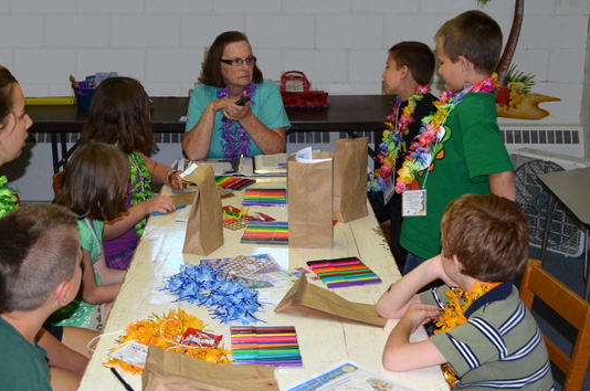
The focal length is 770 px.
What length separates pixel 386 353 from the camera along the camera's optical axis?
1.82 meters

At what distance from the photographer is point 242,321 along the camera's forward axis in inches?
80.1

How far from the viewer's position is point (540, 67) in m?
5.57

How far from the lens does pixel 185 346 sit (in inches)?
72.8

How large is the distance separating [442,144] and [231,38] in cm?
142

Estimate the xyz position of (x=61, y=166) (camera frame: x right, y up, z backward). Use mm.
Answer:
(-1652, 208, -5374)

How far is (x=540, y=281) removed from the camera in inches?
89.1

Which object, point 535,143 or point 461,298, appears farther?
point 535,143

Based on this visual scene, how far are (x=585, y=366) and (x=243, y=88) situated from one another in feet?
7.69

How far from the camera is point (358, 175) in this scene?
290 cm

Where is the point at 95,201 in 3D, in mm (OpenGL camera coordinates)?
(-671, -20, -2559)

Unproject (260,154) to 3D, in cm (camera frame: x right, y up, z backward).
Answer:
(-18, 21, -395)

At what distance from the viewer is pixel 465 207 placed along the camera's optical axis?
77.3 inches

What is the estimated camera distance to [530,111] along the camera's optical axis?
18.4 ft

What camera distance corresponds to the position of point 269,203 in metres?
3.11

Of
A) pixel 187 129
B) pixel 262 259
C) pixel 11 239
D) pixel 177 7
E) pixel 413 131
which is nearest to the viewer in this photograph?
pixel 11 239

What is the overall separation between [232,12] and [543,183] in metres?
2.50

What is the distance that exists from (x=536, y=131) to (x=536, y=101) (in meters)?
0.23

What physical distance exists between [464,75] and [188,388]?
1.61 m

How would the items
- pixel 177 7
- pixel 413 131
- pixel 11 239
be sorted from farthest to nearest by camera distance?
pixel 177 7, pixel 413 131, pixel 11 239

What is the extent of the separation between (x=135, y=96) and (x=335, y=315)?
1.48m

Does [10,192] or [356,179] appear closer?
[10,192]

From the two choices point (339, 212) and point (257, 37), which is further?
point (257, 37)
